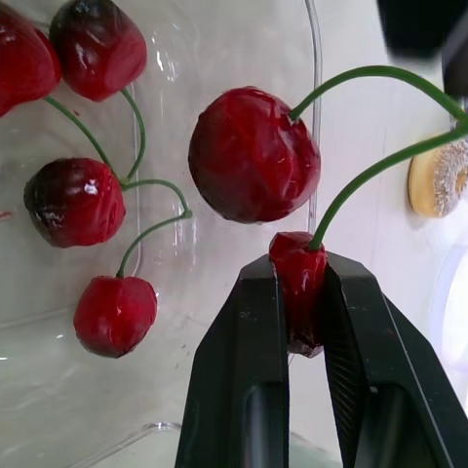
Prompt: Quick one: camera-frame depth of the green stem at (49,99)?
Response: 0.124 m

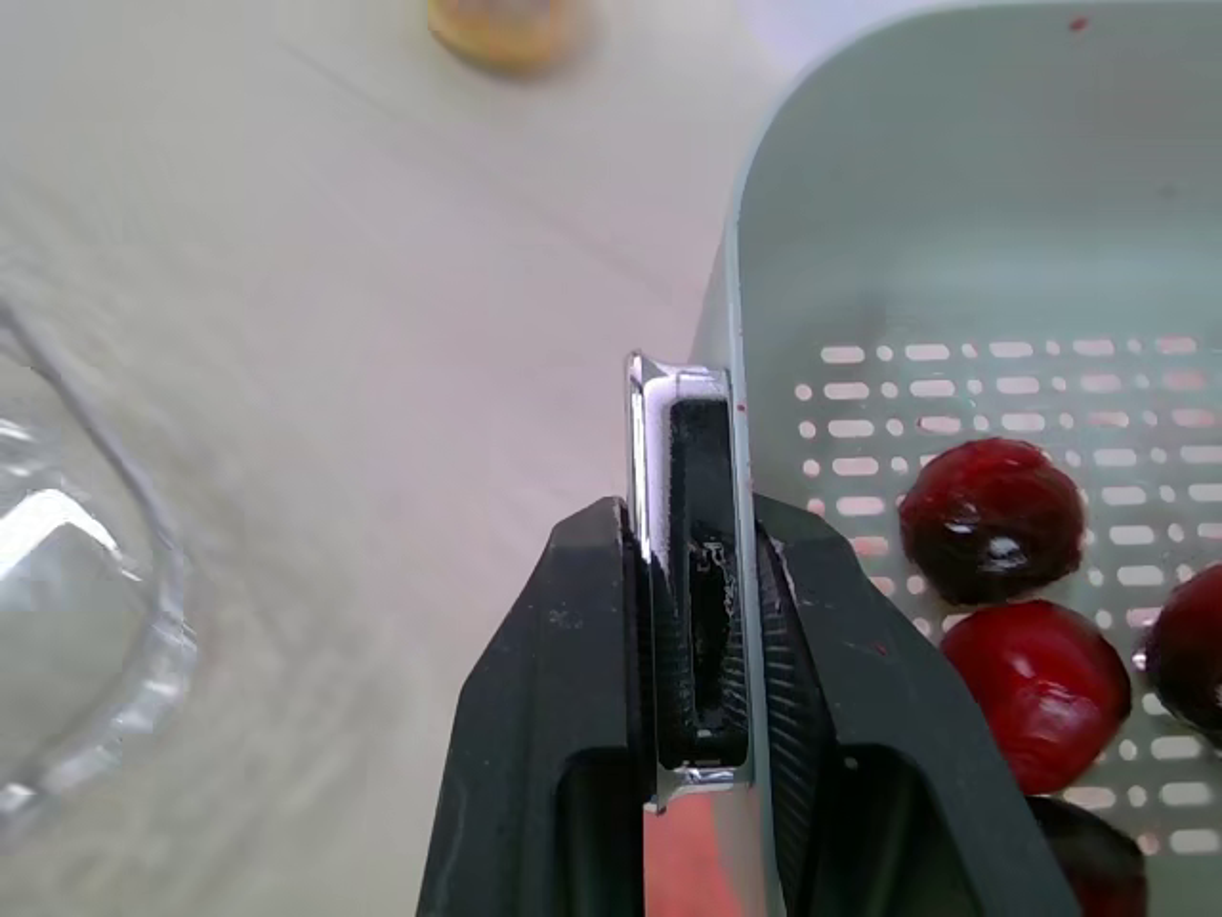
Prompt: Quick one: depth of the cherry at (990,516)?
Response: 0.126 m

